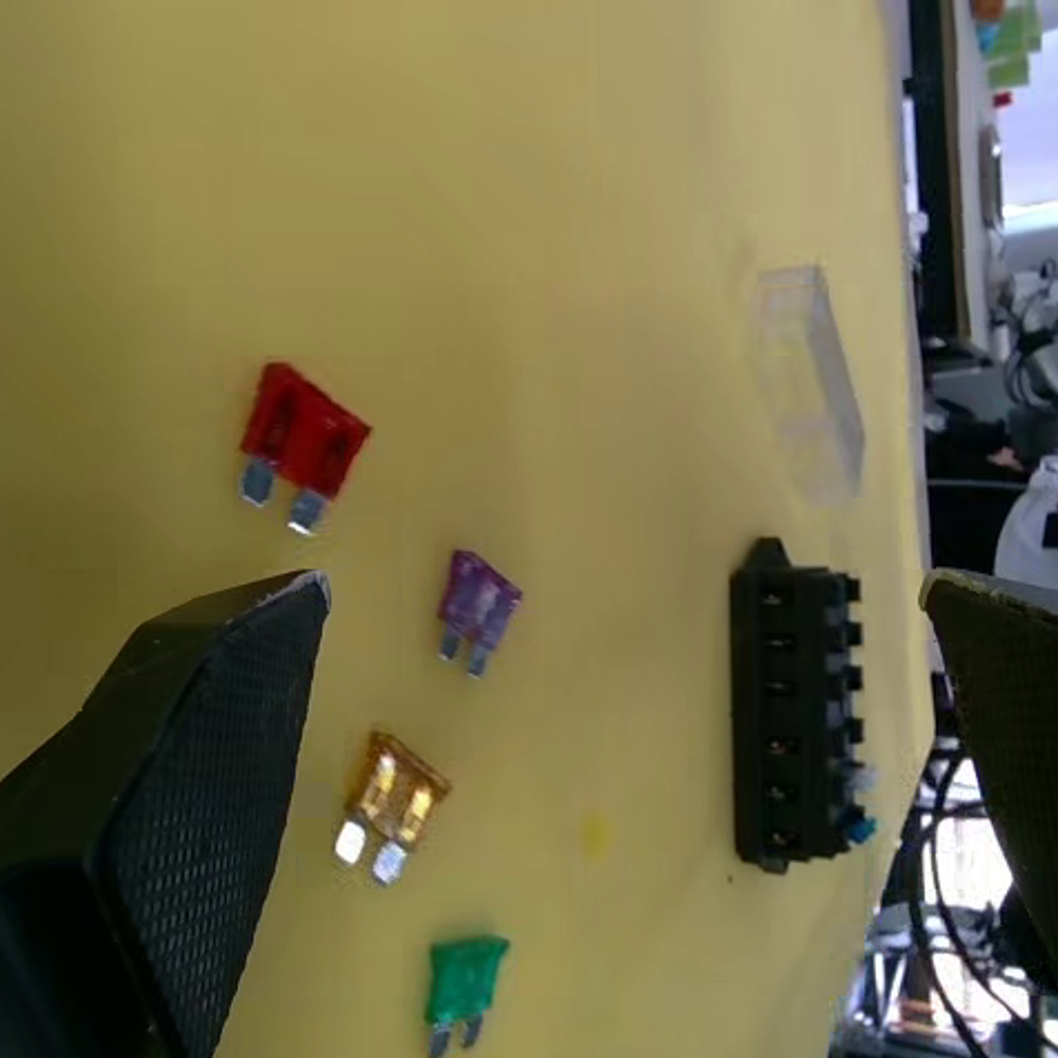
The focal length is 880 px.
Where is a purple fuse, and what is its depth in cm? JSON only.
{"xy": [478, 601], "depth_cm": 15.3}
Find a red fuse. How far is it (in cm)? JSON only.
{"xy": [305, 438], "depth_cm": 11.9}
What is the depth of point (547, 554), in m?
0.176
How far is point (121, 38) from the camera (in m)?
0.101
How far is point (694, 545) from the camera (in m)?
0.249
